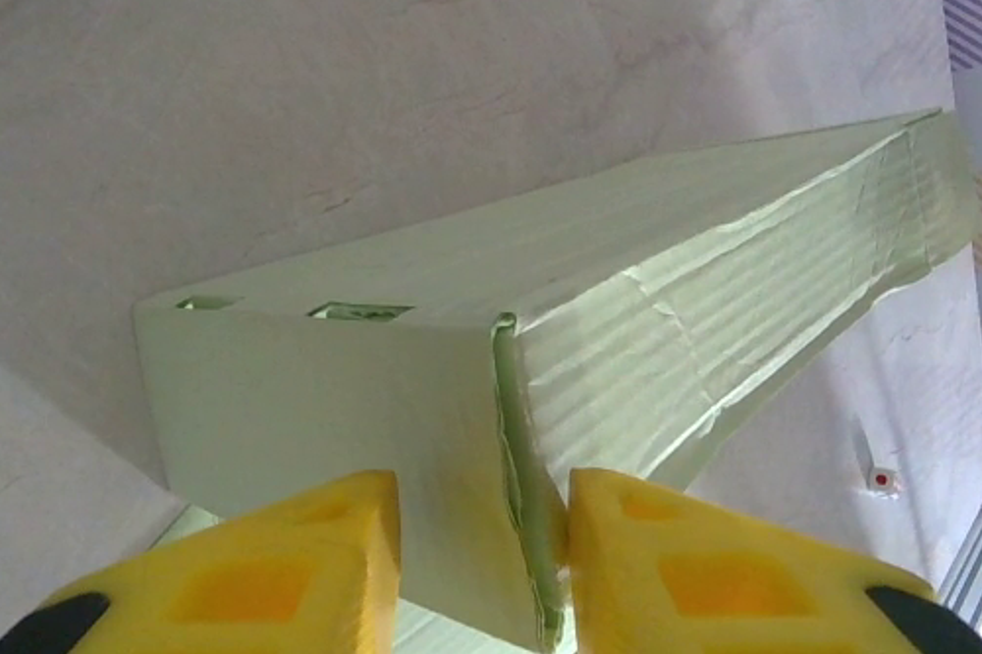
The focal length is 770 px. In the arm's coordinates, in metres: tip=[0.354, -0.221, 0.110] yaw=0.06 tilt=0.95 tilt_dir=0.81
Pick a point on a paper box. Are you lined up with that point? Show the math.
Paper box: at (600, 321)
Spot straight below the gripper: (480, 512)
Gap right in the image ≈ 0.011 m
Gap up in the image ≈ 0.022 m
Image right, in the arm's axes = (cos(yaw), sin(yaw)) = (cos(0.06), sin(0.06)) = (0.998, 0.060)
Image up, in the arm's axes = (-sin(yaw), cos(yaw)) = (-0.060, 0.998)
Move = gap right × image right + gap up × image up = 0.011 × (0.998, 0.060) + 0.022 × (-0.060, 0.998) = (0.010, 0.023) m
Target = tip + move = (0.354, -0.221) + (0.010, 0.023) = (0.364, -0.198) m
Length of the move = √(0.010² + 0.023²) = 0.025 m
Lined up (within 0.02 m)? 0.025 ≥ 0.02, so no
